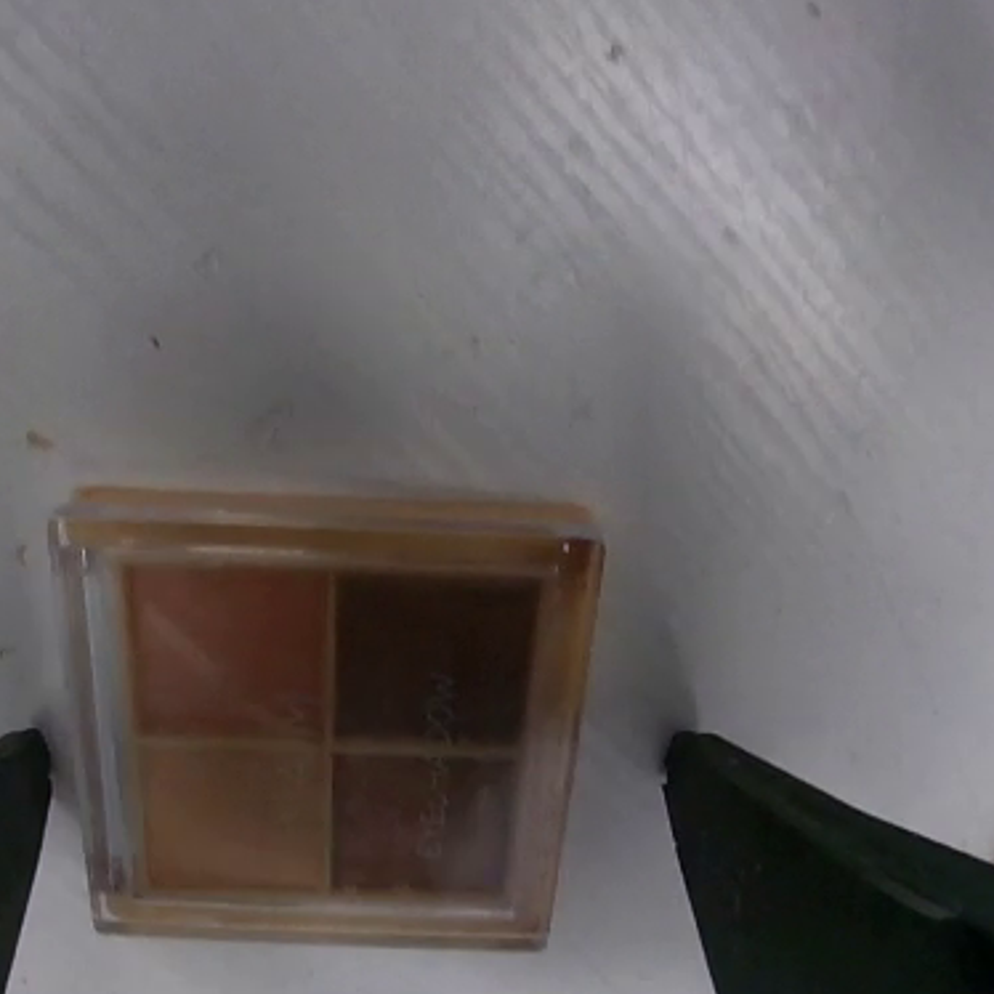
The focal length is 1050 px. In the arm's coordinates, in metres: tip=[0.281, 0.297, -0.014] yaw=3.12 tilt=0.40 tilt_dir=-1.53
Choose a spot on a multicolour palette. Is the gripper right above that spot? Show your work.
Multicolour palette: pixel (330, 687)
Going straight down, the gripper lands at: (354, 758)
Gap right in the image ≈ -0.003 m
Gap up in the image ≈ 0.015 m
Image right, in the arm's axes = (cos(yaw), sin(yaw)) = (cos(3.12), sin(3.12)) = (-1.000, 0.022)
Image up, in the arm's axes = (-sin(yaw), cos(yaw)) = (-0.022, -1.000)
Move = gap right · image right + gap up · image up = -0.003 · (-1.000, 0.022) + 0.015 · (-0.022, -1.000) = (0.003, -0.015) m
New position = tip + move = (0.281, 0.297) + (0.003, -0.015) = (0.284, 0.282) m
Length of the move = √(0.003² + (-0.015)²) = 0.015 m
Lined up (within 0.02 m)? 0.015 < 0.02, so yes
